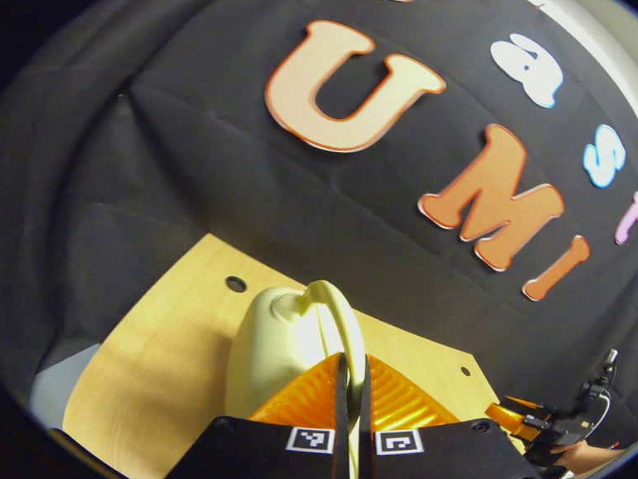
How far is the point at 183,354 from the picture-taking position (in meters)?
0.408

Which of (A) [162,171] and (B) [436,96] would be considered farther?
(A) [162,171]

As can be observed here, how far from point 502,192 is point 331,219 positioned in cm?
45.6

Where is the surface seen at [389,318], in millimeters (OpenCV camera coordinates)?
(238, 315, 862)

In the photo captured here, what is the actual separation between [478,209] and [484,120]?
0.262 metres

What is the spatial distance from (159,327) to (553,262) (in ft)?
3.599

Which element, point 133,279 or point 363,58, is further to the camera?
point 133,279

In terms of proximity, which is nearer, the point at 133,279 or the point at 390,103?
the point at 390,103

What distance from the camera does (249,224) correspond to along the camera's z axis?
0.720 meters

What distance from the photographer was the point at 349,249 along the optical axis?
2.355 feet

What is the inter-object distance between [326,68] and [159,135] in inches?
18.43

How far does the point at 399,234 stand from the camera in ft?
2.208

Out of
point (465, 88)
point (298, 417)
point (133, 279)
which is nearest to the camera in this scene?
point (298, 417)

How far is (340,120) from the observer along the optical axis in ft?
1.753

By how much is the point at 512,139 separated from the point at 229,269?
84.6cm

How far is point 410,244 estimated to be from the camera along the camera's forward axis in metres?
0.685

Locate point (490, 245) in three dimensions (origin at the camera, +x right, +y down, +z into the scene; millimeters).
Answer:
(483, 19, 641)

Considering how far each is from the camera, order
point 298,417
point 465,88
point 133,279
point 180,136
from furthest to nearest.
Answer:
point 133,279
point 180,136
point 465,88
point 298,417

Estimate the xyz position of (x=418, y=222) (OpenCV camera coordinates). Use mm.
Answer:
(253, -50, 645)

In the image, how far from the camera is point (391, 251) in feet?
2.313

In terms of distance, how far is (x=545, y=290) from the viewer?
663 millimetres

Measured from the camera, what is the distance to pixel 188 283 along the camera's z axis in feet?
1.925

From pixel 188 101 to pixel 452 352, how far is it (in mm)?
1400
